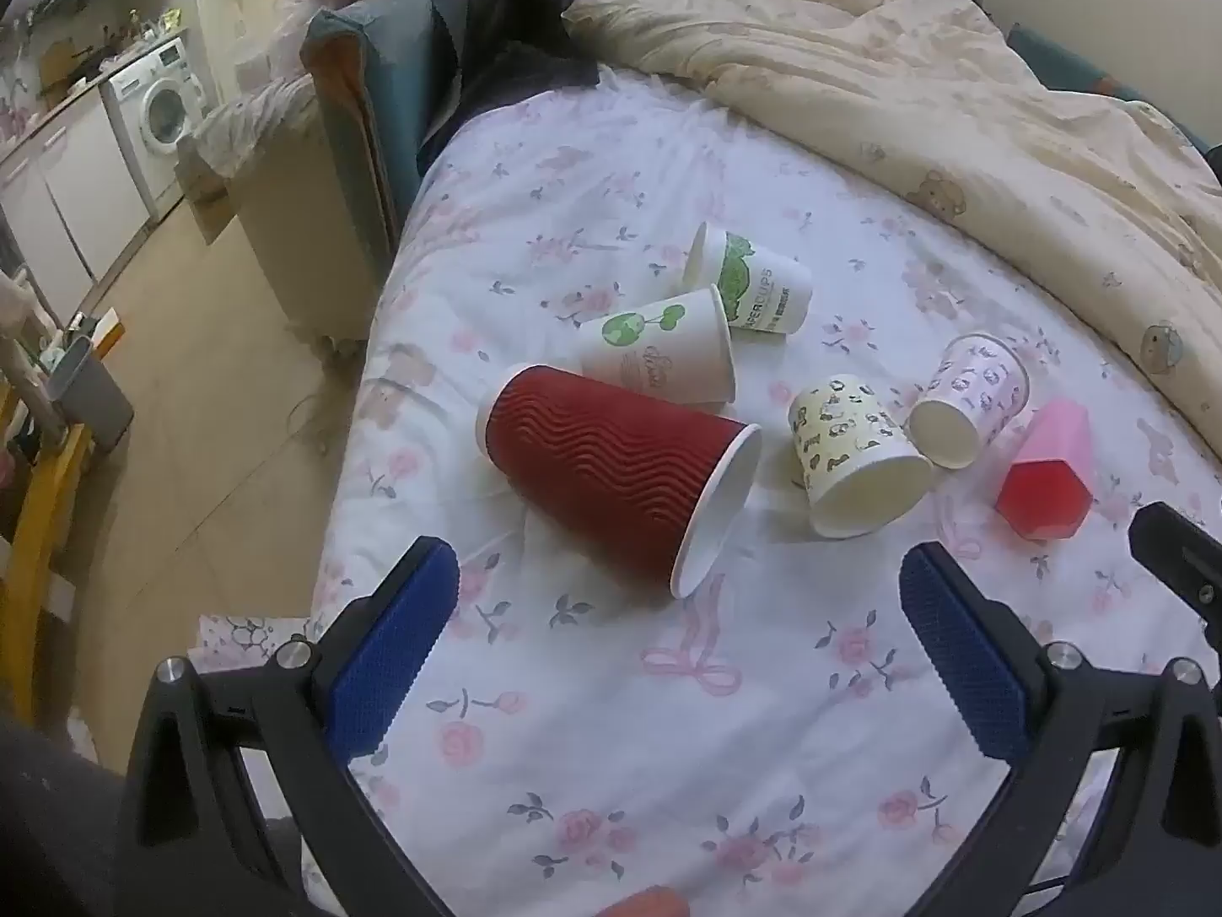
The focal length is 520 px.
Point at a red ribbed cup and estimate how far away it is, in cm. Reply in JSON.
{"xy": [621, 464], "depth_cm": 20.9}
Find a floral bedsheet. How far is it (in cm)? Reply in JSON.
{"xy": [761, 746], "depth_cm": 19.3}
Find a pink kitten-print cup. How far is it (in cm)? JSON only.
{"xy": [977, 391], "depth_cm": 27.4}
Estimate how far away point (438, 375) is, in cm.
29.5
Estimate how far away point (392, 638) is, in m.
0.075
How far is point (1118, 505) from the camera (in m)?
0.281
